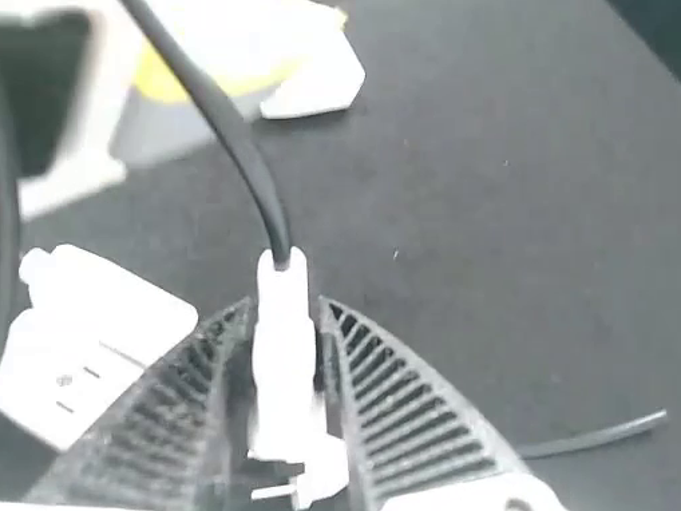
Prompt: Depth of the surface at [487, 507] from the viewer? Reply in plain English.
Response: Close to 3.1 inches.

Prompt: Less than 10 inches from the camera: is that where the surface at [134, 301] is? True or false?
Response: True

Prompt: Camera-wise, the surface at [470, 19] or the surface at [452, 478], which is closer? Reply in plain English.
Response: The surface at [452, 478], it seems.

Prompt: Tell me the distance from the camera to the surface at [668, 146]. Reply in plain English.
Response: Maybe 14.6 inches.

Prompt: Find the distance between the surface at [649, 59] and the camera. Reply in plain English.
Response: The depth is 16.1 inches.

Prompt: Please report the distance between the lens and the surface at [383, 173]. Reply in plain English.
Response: Approximately 11.3 inches.

